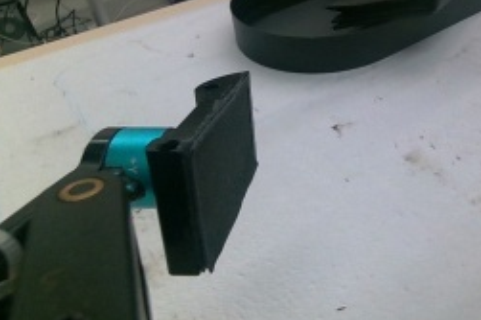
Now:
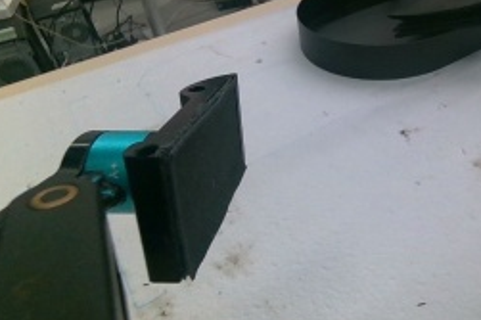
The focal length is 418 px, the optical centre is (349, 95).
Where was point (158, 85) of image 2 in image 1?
[76, 83]
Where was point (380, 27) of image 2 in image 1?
[318, 19]
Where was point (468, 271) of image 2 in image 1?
[392, 270]
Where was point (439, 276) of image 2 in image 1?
[362, 278]
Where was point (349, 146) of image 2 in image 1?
[279, 143]
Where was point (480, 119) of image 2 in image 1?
[414, 112]
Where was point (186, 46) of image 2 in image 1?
[113, 41]
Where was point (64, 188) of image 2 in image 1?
on the gripper
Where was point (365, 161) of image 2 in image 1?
[293, 159]
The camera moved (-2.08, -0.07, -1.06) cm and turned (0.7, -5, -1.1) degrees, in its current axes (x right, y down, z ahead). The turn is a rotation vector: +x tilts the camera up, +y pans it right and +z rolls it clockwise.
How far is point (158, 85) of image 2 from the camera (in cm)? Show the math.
Match in image 1: (76, 83)
Lens distortion: small
With the camera's turn undone = (76, 83) rotated by (-0.7, 5, 1.1) degrees = (126, 84)
Parallax in x = 126 − 158 = -32 px
Pixels from centre = 126 − 349 = -223 px
Depth = (focal length × move right − pixels from centre × move ahead) ÷ parallax = (418 × (-2.08) − (-223) × (-1.06)) ÷ (-32) = (-869.44 − 236.38) ÷ (-32) = -1105.82 ÷ (-32) = 34.6 cm
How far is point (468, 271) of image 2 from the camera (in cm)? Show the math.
Match in image 1: (392, 270)
Lens distortion: small
With the camera's turn undone = (392, 270) rotated by (-0.7, 5, 1.1) degrees = (426, 279)
Parallax in x = 426 − 468 = -42 px
Pixels from centre = 426 − 349 = 77 px
Depth = (focal length × move right − pixels from centre × move ahead) ÷ parallax = (418 × (-2.08) − 77 × (-1.06)) ÷ (-42) = (-869.44 − (-81.62)) ÷ (-42) = -787.82 ÷ (-42) = 18.8 cm
